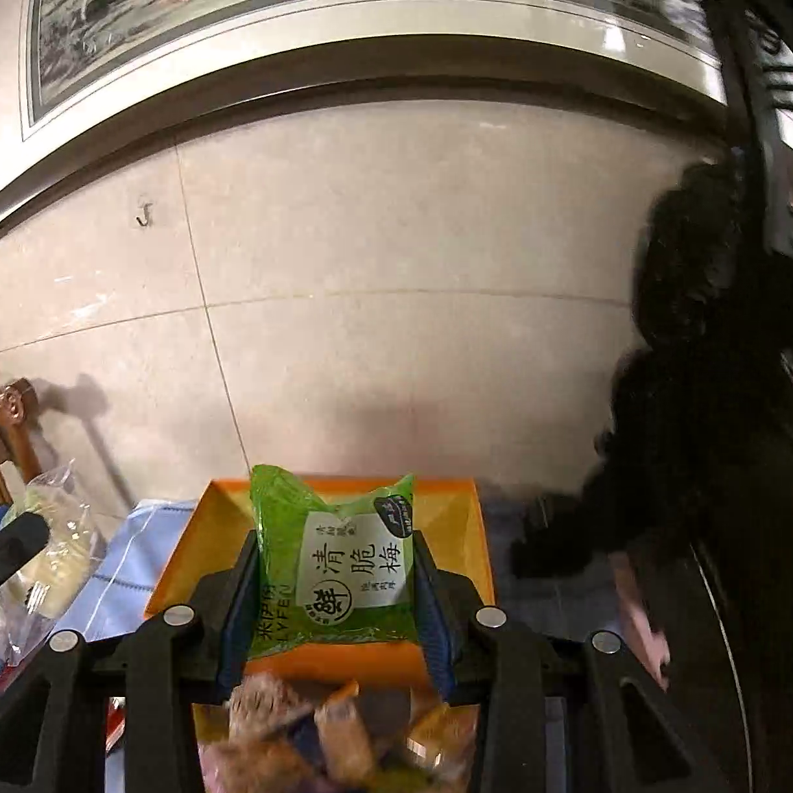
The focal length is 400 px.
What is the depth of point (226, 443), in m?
0.539
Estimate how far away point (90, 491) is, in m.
0.695
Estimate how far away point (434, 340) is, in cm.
40.1
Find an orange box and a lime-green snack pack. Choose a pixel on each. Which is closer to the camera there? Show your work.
Orange box: pixel (448, 514), depth ≈ 47.1 cm
Lime-green snack pack: pixel (336, 567), depth ≈ 10.4 cm
Comparison: 10.4 < 47.1
Closer: lime-green snack pack
